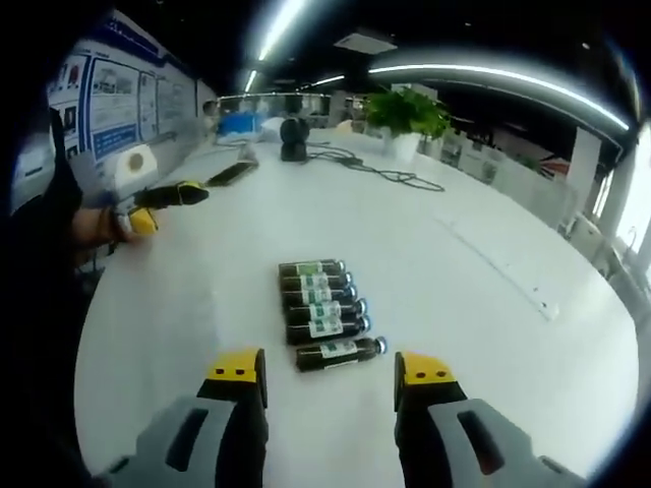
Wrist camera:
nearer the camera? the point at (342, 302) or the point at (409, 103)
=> The point at (342, 302).
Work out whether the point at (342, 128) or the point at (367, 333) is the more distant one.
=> The point at (342, 128).
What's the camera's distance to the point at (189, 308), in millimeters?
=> Approximately 169 millimetres.
